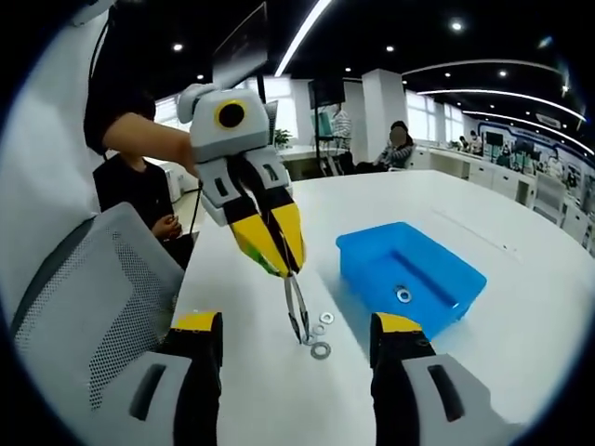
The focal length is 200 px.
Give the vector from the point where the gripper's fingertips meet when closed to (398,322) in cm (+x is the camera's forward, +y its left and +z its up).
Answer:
(-5.0, -4.2, 1.7)

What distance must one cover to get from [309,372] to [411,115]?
5846mm

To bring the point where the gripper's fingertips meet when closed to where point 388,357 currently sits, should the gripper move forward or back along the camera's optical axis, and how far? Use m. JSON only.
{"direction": "back", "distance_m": 0.071}

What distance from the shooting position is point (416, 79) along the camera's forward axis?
326.1 cm

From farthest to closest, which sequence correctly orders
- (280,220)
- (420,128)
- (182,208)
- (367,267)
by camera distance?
(420,128) → (182,208) → (367,267) → (280,220)

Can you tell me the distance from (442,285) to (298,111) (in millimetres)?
4687

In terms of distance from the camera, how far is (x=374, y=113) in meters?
3.683

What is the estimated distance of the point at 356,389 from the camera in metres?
0.117

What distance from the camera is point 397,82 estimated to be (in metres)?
3.173

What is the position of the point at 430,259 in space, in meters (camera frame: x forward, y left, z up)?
(0.216, -0.176, -0.043)

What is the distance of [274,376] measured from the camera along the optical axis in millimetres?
136

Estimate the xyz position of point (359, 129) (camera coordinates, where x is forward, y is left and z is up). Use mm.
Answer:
(4247, -1490, 2392)

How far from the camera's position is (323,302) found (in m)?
0.218

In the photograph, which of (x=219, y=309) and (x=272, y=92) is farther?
(x=272, y=92)

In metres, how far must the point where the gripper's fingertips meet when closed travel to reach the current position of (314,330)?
0.074

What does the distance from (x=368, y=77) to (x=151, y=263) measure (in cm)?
507.6

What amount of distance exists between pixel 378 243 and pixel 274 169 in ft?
0.610

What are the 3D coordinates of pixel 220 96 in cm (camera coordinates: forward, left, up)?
(12.9, 6.5, 11.0)

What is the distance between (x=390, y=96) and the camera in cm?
329.7

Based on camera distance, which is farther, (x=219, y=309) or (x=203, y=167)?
(x=219, y=309)

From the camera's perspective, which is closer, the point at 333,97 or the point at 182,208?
the point at 333,97

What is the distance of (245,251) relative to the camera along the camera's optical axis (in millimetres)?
134

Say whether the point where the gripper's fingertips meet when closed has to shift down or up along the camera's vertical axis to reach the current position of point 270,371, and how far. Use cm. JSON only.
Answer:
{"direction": "down", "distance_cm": 6.8}

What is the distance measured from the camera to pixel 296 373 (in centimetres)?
13.9

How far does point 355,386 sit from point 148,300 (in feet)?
0.920

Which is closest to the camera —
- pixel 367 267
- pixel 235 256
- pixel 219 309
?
pixel 219 309

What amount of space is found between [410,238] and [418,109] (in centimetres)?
597.9
